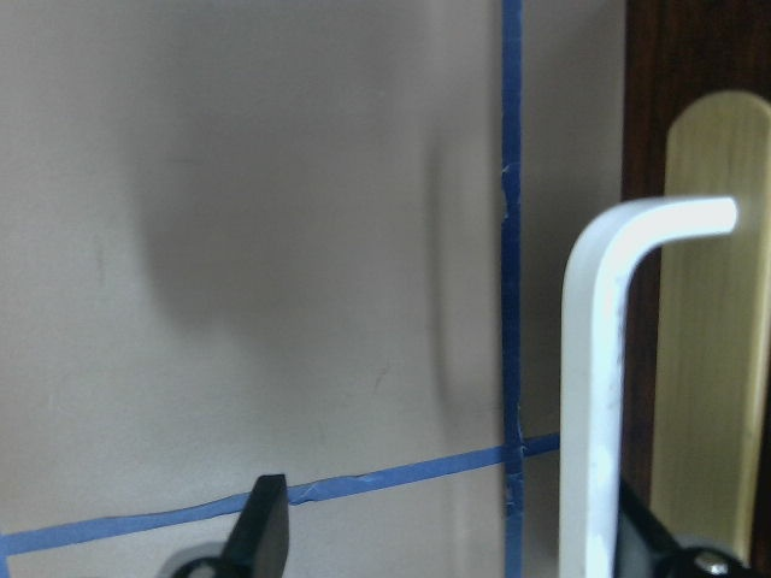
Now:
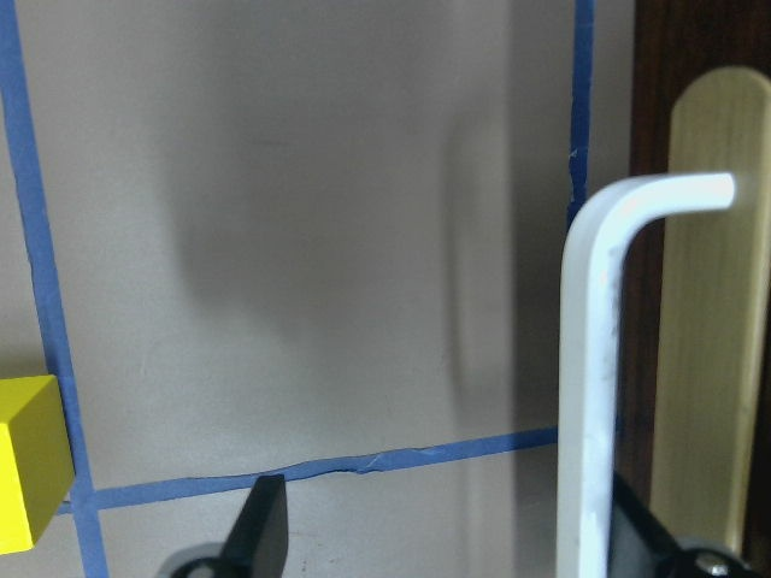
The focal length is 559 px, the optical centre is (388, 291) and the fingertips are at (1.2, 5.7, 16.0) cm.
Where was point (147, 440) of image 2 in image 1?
[59, 478]
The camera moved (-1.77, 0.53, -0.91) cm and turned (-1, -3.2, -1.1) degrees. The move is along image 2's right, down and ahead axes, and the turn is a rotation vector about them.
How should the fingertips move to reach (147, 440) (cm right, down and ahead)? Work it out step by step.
Same point in image 1: (59, 478)
Lens distortion: small
Corrected for the turn = (59, 478) rotated by (1, 3.2, 1.1) degrees = (98, 456)
Shift in x = 98 − 147 = -49 px
Pixels from centre = 98 − 388 = -290 px
Depth = (focal length × move right − pixels from centre × move ahead) ÷ shift = (559 × (-1.77) − (-290) × (-0.91)) ÷ (-49) = (-989.43 − 263.9) ÷ (-49) = -1253.33 ÷ (-49) = 25.6 cm
Right of the camera = (x − centre x) × depth ÷ focal length = (147 − 388) × 25.6 ÷ 559 = -11.0 cm
Down from the camera = (y − centre y) × depth ÷ focal length = (440 − 291) × 25.6 ÷ 559 = 6.8 cm
From the fingertips = (right, down, depth) − fingertips = (-11.0, 6.8, 25.6) − (1.2, 5.7, 16.0) = (-12.2, 1.1, 9.6) cm
Between the fingers? no
